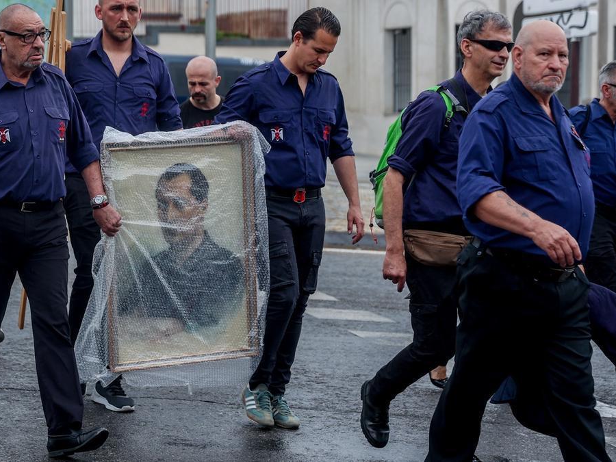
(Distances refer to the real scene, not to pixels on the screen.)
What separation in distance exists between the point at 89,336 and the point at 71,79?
4.65 ft

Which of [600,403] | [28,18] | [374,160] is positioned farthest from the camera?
[374,160]

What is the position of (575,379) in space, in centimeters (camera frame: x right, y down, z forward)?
(94, 52, 440)

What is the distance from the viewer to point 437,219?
17.5ft

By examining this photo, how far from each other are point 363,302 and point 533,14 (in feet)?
19.5

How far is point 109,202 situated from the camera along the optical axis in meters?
5.51

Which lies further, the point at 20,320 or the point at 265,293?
the point at 20,320

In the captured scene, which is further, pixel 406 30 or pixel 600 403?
pixel 406 30

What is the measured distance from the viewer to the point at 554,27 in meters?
4.56

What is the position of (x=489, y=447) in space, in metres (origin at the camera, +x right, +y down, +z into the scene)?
(0.83, 0.99, 5.70)

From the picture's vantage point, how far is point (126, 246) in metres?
5.60

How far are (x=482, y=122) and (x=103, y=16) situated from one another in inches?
102

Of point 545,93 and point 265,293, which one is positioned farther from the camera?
point 265,293

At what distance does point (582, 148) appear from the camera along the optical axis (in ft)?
15.2

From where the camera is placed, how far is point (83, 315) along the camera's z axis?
630 cm

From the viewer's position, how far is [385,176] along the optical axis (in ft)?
17.7

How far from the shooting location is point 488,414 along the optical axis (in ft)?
21.0

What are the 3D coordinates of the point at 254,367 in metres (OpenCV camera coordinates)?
(-0.25, 0.64, 5.83)

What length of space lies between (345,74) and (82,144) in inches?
829

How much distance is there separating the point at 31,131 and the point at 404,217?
5.40ft

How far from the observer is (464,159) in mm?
4446

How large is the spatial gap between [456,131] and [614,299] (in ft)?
3.58

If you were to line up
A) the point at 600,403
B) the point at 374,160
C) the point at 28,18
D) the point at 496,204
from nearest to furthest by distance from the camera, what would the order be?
1. the point at 496,204
2. the point at 28,18
3. the point at 600,403
4. the point at 374,160
